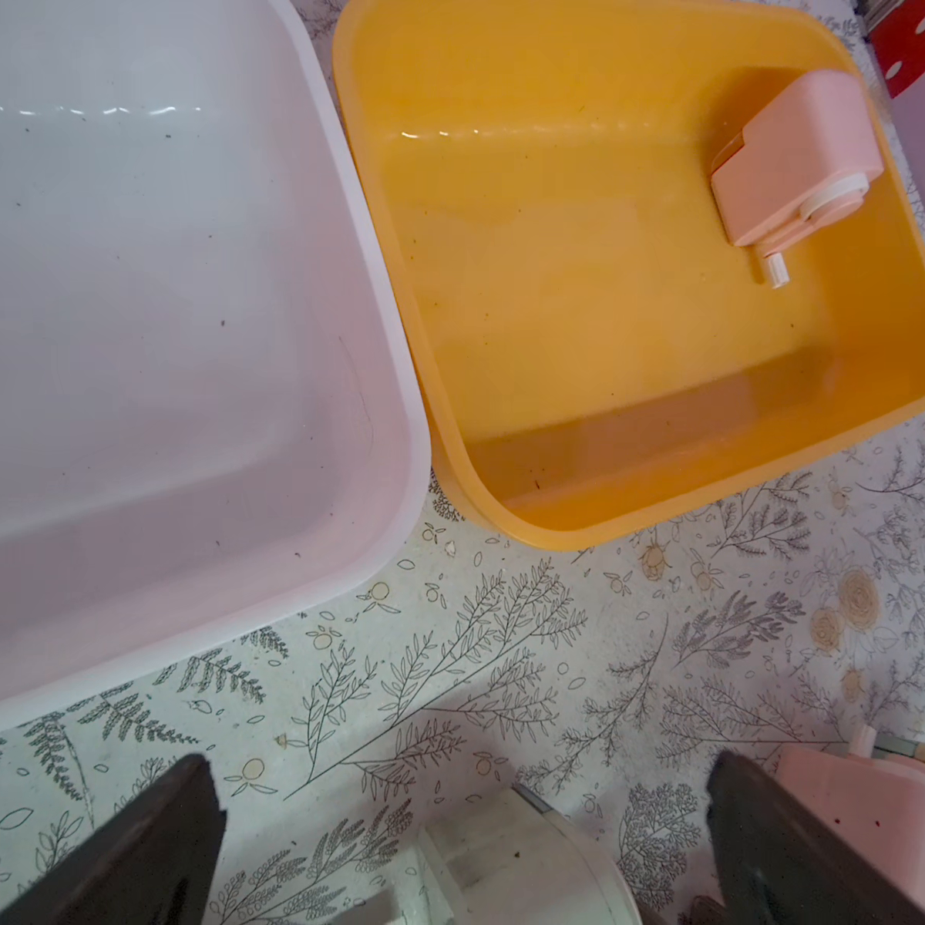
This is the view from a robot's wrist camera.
To get the tool pointing straight at the white storage box at (91, 432), which way do I go and by how much?
Answer: Left by 16.1 cm; up by 0.5 cm
How much left-right adjustment before the fingers are lined up with the yellow box at (630, 383)?
Answer: Right by 9.5 cm
would 55 cm of forward travel leave the gripper short of the yellow box at (630, 383)
Yes or no?
Answer: No
